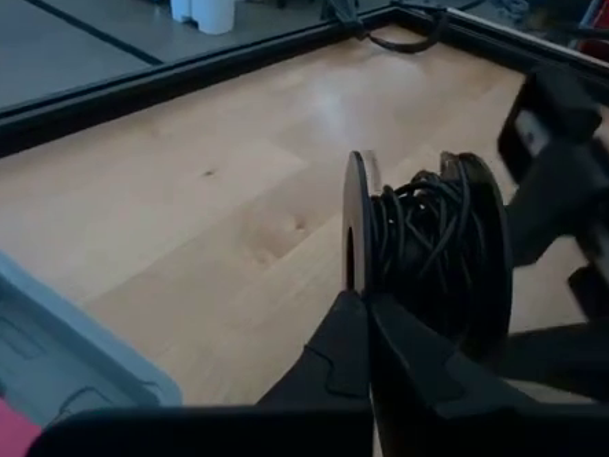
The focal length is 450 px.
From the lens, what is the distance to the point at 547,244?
6.87 inches

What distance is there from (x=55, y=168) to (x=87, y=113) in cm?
5.1

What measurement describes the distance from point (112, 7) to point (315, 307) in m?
3.108

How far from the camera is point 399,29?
0.565 meters

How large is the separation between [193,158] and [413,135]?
0.581 feet

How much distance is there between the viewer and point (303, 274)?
232mm

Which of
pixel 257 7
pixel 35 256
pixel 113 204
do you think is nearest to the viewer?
pixel 35 256

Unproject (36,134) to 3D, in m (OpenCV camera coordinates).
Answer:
(-0.164, -0.057, 0.281)

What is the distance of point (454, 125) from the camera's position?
0.388 m

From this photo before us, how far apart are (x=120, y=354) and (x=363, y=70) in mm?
379

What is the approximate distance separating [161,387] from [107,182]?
0.157 meters

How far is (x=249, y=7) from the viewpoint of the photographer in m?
3.011

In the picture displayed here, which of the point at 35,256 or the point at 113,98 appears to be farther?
the point at 113,98

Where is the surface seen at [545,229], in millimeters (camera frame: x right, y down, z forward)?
(92, 0, 164)

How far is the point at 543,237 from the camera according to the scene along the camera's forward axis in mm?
167

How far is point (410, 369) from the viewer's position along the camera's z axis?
68 millimetres

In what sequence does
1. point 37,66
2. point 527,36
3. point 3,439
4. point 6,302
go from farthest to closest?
point 37,66, point 527,36, point 6,302, point 3,439

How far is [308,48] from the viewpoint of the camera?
46.5cm

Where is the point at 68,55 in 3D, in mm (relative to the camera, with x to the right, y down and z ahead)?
(-1126, -823, 2194)

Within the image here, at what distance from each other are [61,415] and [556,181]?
20.1 cm

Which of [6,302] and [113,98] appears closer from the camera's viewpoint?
[6,302]

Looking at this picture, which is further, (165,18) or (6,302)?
(165,18)

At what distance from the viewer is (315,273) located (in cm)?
23.3
